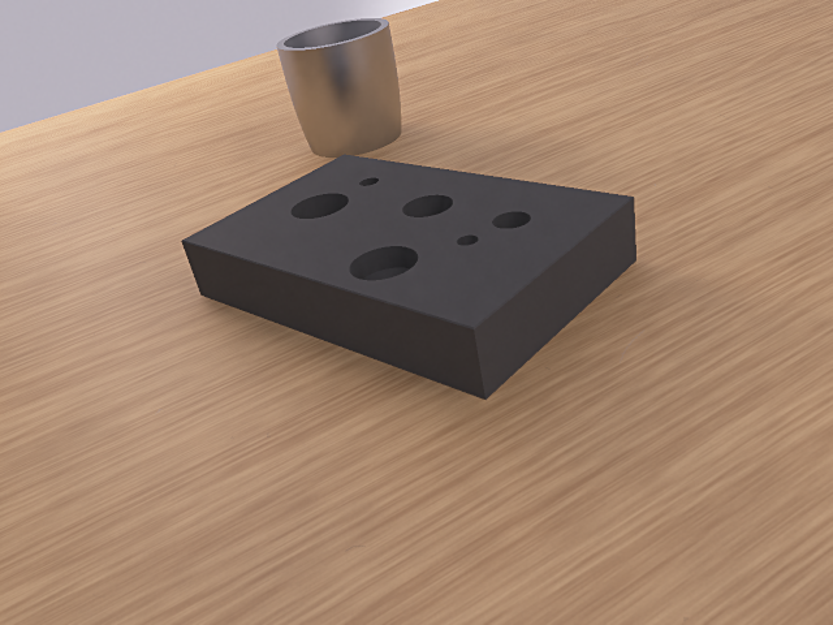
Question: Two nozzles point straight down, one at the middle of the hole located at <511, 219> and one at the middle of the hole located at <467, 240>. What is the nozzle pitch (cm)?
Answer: 2.1 cm.

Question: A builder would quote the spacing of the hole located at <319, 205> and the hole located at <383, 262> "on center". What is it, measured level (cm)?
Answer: 7.3 cm.

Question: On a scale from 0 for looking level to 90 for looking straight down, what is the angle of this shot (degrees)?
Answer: 30 degrees.

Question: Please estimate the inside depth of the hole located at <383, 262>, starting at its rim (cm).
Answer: 1.0 cm.

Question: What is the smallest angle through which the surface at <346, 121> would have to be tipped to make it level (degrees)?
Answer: 84 degrees.

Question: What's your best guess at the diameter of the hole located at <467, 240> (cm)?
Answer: 0.9 cm.

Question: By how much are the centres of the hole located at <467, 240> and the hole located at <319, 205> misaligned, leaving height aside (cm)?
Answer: 8.7 cm.

